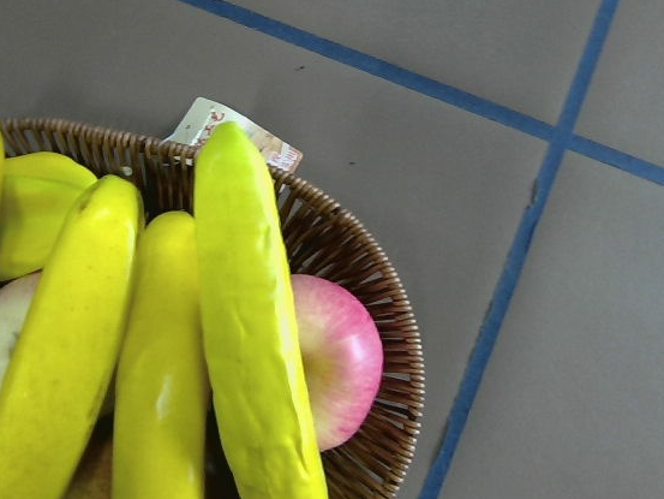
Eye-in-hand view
Prompt: Is pixel (160, 366) nearer to the camera than pixel (632, 19), or the other way round?
Response: Pixel (160, 366).

Prompt: Please report how much more distance separates the camera from pixel (615, 33) than from pixel (398, 291).
Response: 60 mm.

Prompt: Report the point-to-point distance between pixel (28, 214) and pixel (398, 291).
Response: 179 mm.

Prompt: the depth at pixel (179, 12)?
Response: 332 mm.

Prompt: How far does the camera sit from pixel (28, 214)?
Response: 251 mm.

